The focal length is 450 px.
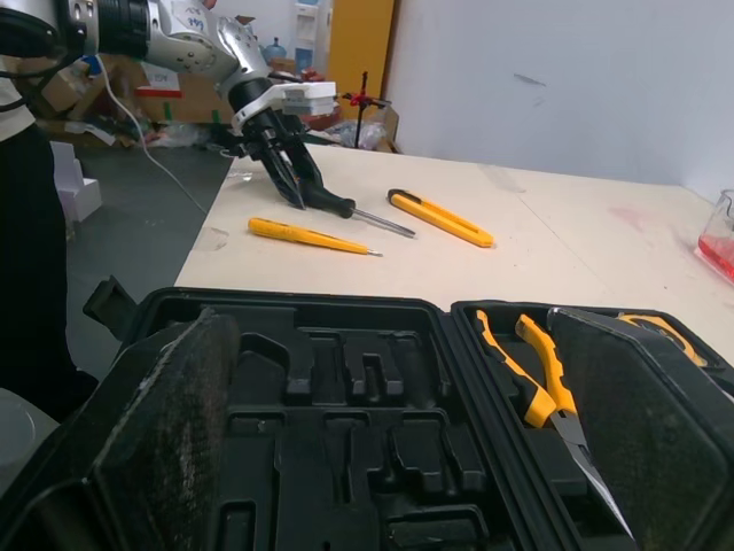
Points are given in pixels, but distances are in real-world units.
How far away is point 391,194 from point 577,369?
458 millimetres

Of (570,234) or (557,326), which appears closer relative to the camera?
(557,326)

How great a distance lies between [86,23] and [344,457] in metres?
0.385

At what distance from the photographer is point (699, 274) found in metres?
0.493

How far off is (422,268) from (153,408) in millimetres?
367

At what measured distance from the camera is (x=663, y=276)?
1.568 feet

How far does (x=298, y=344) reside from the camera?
268mm

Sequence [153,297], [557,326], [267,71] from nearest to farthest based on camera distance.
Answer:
[557,326] → [153,297] → [267,71]

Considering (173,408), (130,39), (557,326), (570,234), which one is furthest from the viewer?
(570,234)

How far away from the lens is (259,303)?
11.50 inches

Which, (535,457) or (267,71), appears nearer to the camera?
(535,457)

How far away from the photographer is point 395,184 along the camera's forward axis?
1.964ft

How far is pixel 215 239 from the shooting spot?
1.335 ft

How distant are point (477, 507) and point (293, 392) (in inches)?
4.17

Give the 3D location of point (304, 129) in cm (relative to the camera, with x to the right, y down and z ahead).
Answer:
(-6.7, -16.2, 49.1)

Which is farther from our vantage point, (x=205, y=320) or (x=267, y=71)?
(x=267, y=71)

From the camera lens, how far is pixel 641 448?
68mm

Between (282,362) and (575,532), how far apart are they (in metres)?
0.167

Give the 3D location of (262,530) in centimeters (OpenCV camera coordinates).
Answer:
(-4.3, 10.3, 18.3)

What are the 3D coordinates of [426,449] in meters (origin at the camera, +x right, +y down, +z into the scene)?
(0.028, 0.082, 0.215)

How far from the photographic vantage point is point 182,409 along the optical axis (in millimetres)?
68

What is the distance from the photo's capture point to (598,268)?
472 mm

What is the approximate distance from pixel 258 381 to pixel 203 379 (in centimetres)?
18.5
